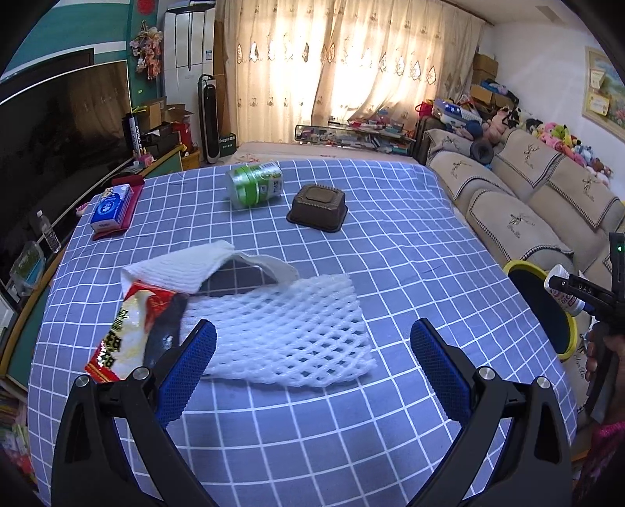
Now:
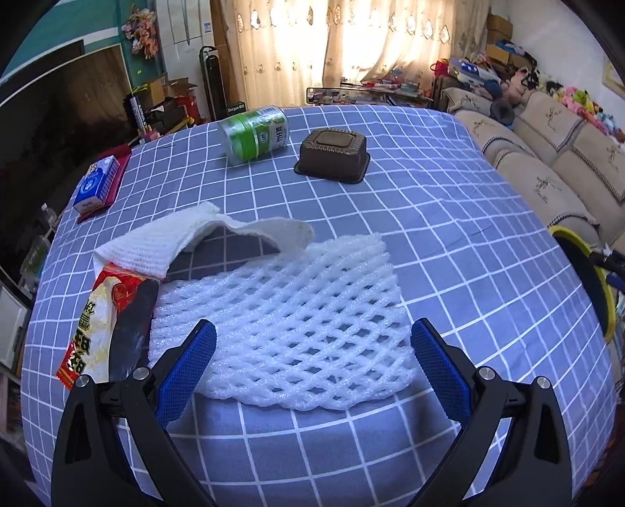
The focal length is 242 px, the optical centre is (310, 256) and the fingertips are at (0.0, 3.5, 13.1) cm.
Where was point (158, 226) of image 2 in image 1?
[184, 255]
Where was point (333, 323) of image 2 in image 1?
[314, 330]
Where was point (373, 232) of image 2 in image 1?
[345, 271]
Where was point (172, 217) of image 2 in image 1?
[195, 249]
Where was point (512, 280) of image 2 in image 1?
[456, 306]
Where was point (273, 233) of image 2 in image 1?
[273, 268]
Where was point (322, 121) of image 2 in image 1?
[311, 174]
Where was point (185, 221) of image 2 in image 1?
[208, 254]
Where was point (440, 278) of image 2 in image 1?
[394, 304]
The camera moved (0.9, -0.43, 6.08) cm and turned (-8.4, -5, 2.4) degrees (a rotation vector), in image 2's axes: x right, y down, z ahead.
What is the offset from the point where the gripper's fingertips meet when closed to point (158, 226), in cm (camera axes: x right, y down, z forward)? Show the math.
Match in image 1: (184, 255)
Lens distortion: too large to triangulate
Estimated depth: about 14.0 cm
Right of the camera: about -10.4 cm
Down from the camera: about -2.1 cm
Offset = (right, down, depth) - fingertips = (-10.4, -2.1, 14.0) - (0.0, 3.5, 13.1) = (-10.4, -5.6, 0.9) cm
Would closing now pinch that exact spot? no
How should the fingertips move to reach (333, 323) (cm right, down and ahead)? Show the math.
Match in image 1: (314, 330)
Lens distortion: too large to triangulate
Estimated depth: about 12.2 cm
Right of the camera = (x - centre x) * depth / focal length = (333 - 310) * 12.2 / 242 = 1.2 cm
Down from the camera = (y - centre y) * depth / focal length = (323 - 256) * 12.2 / 242 = 3.4 cm
Offset = (right, down, depth) - fingertips = (1.2, 3.4, 12.2) - (0.0, 3.5, 13.1) = (1.2, -0.1, -0.9) cm
Would closing now pinch that exact spot? yes
